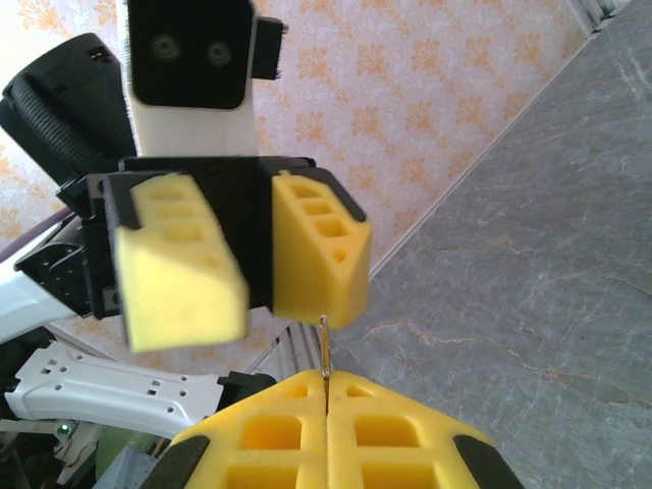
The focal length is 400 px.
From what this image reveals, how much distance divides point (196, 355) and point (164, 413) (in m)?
0.371

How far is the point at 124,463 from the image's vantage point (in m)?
0.717

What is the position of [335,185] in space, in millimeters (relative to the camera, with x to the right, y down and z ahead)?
(2, -21, 155)

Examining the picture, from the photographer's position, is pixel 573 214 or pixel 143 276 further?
pixel 573 214

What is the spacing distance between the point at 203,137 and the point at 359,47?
546mm

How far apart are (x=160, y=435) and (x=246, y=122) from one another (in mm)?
348

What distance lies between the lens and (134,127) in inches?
5.76

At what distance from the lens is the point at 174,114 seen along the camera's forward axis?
5.83 inches

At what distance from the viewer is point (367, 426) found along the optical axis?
71 mm

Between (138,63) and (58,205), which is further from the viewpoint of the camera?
(58,205)

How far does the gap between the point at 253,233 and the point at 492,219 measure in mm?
421

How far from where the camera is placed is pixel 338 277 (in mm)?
109

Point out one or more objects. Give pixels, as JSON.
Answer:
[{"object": "key", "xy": [324, 344]}]

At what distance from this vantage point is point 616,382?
29.0 centimetres

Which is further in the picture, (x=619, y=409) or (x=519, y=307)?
(x=519, y=307)

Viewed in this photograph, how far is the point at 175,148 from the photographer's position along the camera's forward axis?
15.4 centimetres

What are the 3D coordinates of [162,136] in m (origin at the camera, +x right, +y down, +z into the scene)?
(-0.063, -0.040, 0.150)

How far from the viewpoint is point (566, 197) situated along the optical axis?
0.442 meters
